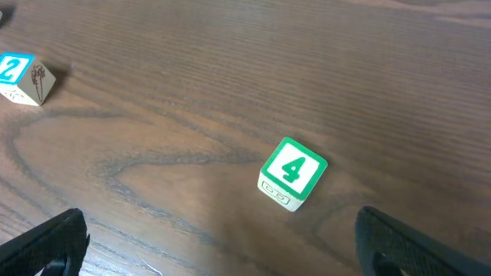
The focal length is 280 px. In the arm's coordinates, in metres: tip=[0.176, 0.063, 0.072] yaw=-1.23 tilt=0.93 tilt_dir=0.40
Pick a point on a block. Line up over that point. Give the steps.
Block: at (293, 168)
Where the gripper would land: (227, 251)
Error right in the picture ~ 0.040 m
Error up in the picture ~ 0.042 m
Picture right, in the arm's axes = (cos(yaw), sin(yaw)) = (cos(-1.23), sin(-1.23)) = (0.334, -0.942)
Picture up, in the arm's axes = (-sin(yaw), cos(yaw)) = (0.942, 0.334)
Move = error right * picture right + error up * picture up = 0.040 * (0.334, -0.942) + 0.042 * (0.942, 0.334) = (0.053, -0.024) m
Target = tip + move = (0.176, 0.063) + (0.053, -0.024) = (0.229, 0.039) m
Length of the move = sqrt(0.053**2 + (-0.024)**2) = 0.058 m
Lined up already (within 0.02 m)? 0.058 >= 0.02, so no
